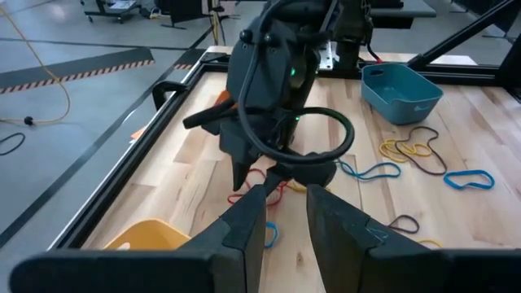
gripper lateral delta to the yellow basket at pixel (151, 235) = 14 cm to the left
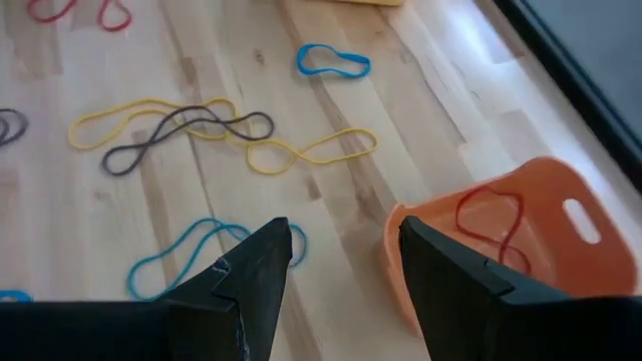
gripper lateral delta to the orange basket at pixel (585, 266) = 18 cm to the right
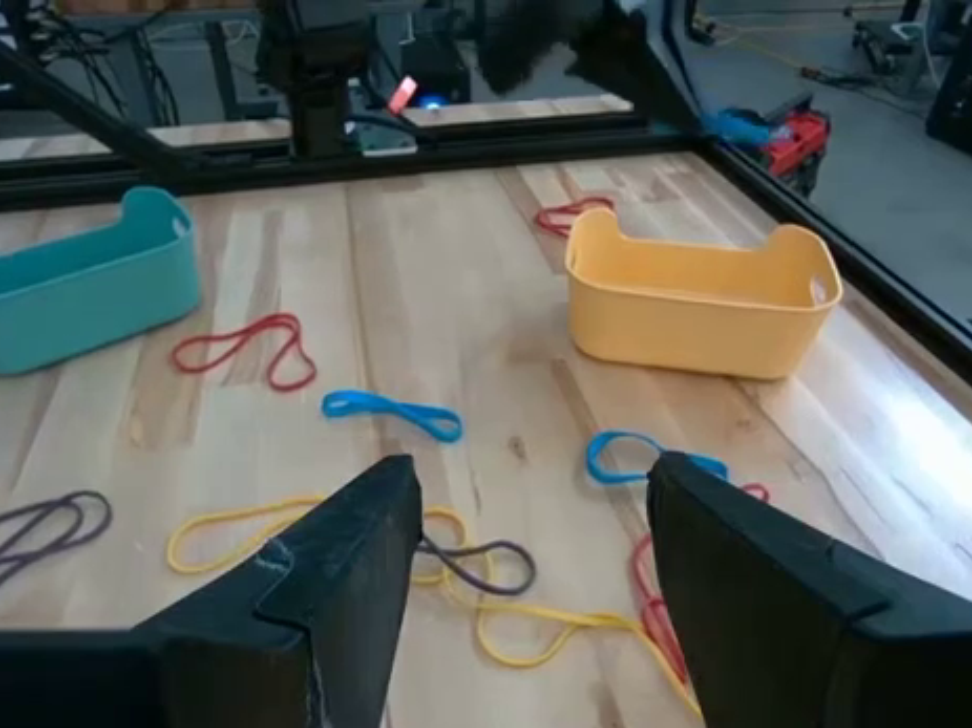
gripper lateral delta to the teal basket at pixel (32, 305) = 27 cm to the left
